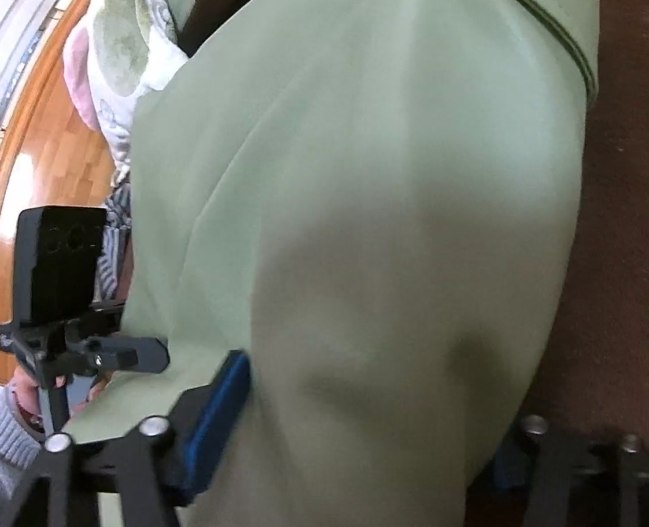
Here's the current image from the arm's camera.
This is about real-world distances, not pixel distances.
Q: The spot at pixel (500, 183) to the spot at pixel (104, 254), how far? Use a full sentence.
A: Measured point to point, the spot at pixel (500, 183) and the spot at pixel (104, 254) are 0.717m apart.
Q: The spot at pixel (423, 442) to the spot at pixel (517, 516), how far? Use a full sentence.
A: Measured point to point, the spot at pixel (423, 442) and the spot at pixel (517, 516) are 0.048m apart.
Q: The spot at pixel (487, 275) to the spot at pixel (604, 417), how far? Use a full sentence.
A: Measured point to point, the spot at pixel (487, 275) and the spot at pixel (604, 417) are 0.056m apart.
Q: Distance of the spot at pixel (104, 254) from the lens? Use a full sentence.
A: Relative to the camera, the spot at pixel (104, 254) sits at a depth of 0.607m.
